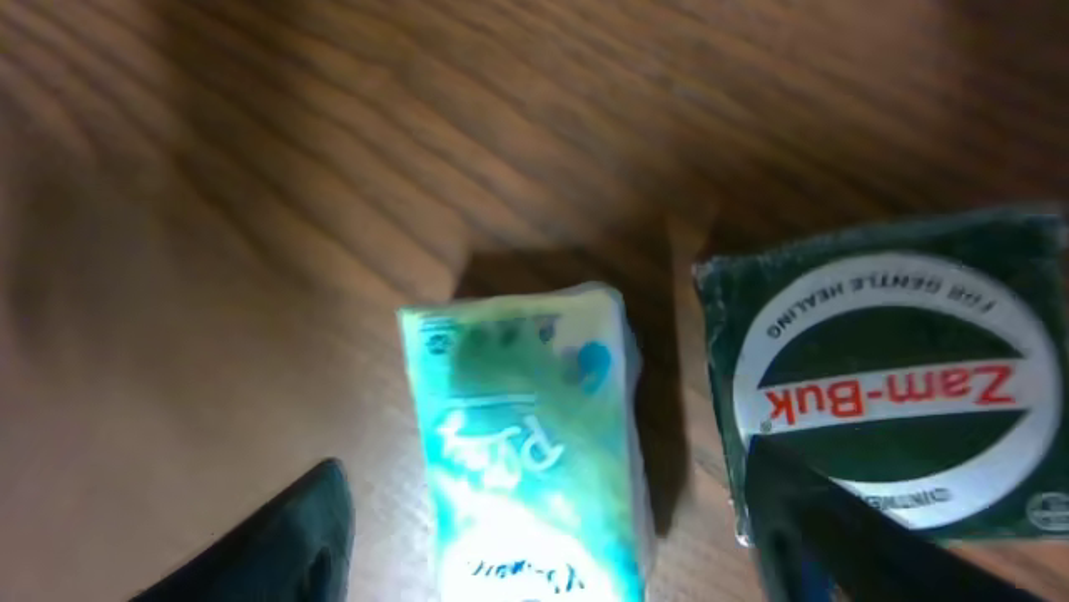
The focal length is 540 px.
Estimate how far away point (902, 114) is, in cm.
11.8
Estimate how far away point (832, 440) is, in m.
0.109
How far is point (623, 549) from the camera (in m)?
0.119
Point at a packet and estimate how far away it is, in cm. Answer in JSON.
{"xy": [521, 362], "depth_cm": 11.9}
